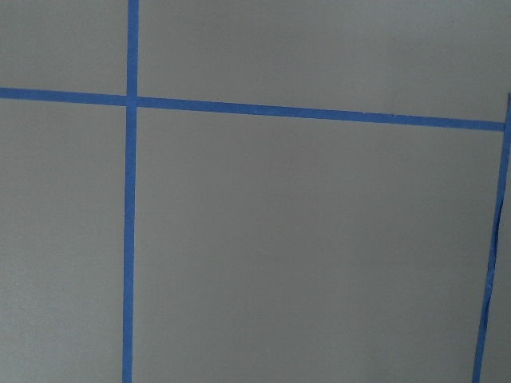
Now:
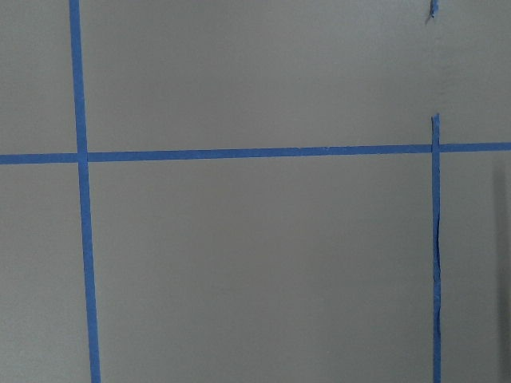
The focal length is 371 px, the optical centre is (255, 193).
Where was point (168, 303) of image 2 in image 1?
[208, 266]
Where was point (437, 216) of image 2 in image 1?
[500, 201]
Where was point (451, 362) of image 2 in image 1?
[494, 354]
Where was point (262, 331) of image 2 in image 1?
[303, 304]
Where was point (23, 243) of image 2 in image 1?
[62, 189]
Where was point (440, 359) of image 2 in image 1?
[483, 350]
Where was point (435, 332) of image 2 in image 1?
[482, 322]
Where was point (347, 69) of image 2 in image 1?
[426, 30]
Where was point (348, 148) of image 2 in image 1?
[416, 117]
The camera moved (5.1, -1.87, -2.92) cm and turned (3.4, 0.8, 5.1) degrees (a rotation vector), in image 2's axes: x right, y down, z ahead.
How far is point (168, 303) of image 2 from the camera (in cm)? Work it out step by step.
Match in image 1: (208, 266)
Lens distortion: small
With the camera's turn undone = (208, 266) rotated by (-3.4, -0.8, -5.1) degrees = (210, 293)
Shift in x = 210 - 168 = 42 px
Pixels from centre = 210 - 255 = -45 px
Depth = (focal length * move right - pixels from centre * move ahead) / shift = (371 * 5.1 - (-45) * (-2.92)) / 42 = (1892.1 - 131.4) / 42 = 1760.7 / 42 = 41.9 cm
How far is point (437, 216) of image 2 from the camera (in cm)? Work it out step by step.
Match in image 1: (500, 201)
Lens distortion: small
With the camera's turn undone = (500, 201) rotated by (-3.4, -0.8, -5.1) degrees = (494, 201)
Shift in x = 494 - 437 = 57 px
Pixels from centre = 494 - 255 = 239 px
Depth = (focal length * move right - pixels from centre * move ahead) / shift = (371 * 5.1 - 239 * (-2.92)) / 57 = (1892.1 - (-697.88)) / 57 = 2589.98 / 57 = 45.4 cm
